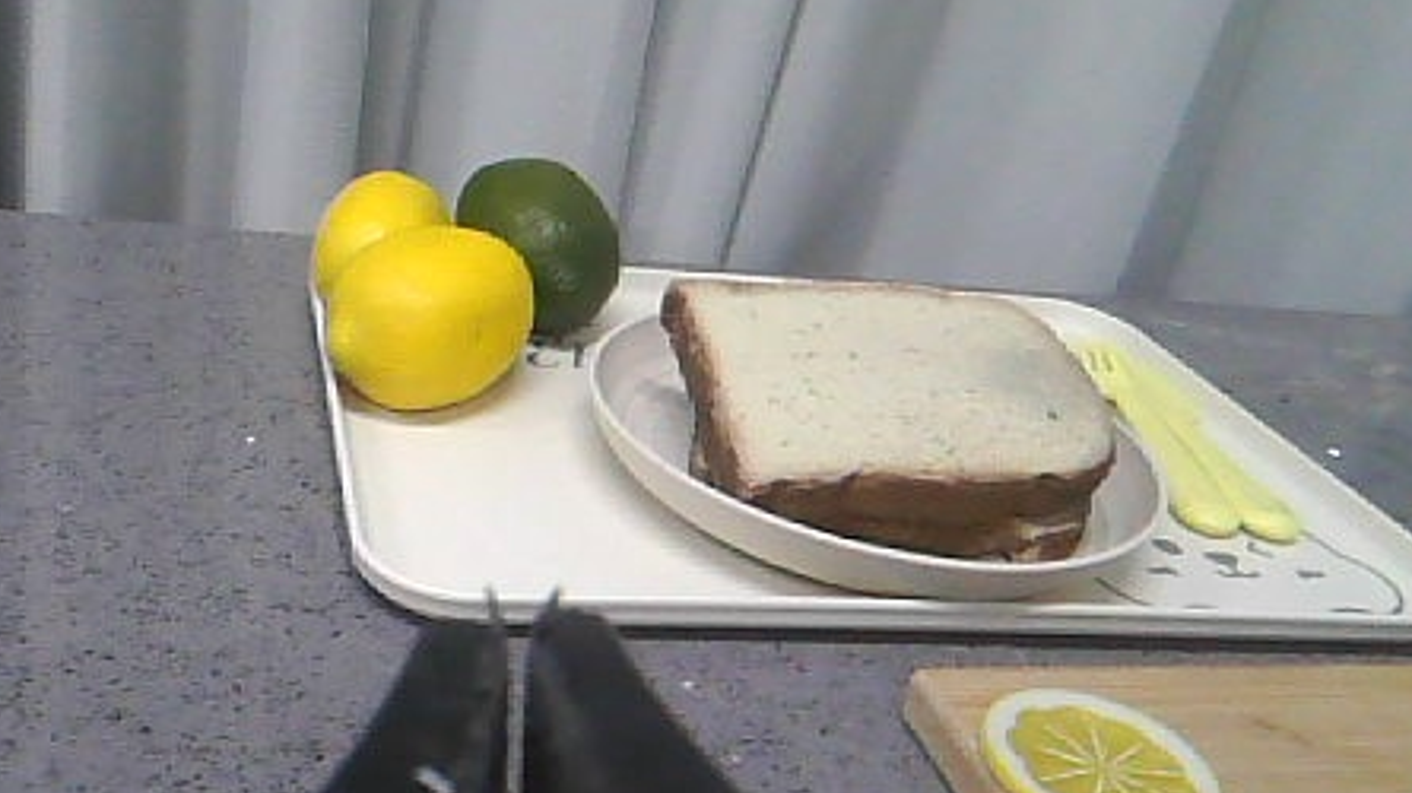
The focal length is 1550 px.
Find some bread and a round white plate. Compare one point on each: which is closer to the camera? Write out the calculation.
Bread: at (877, 410), depth ≈ 50.5 cm
Round white plate: at (639, 385), depth ≈ 58.7 cm
Compare the depths: 50.5 < 58.7
Closer: bread
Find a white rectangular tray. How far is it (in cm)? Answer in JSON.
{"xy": [490, 505], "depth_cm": 50.4}
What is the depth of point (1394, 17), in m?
0.798
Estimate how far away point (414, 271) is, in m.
0.537
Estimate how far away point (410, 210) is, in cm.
60.3
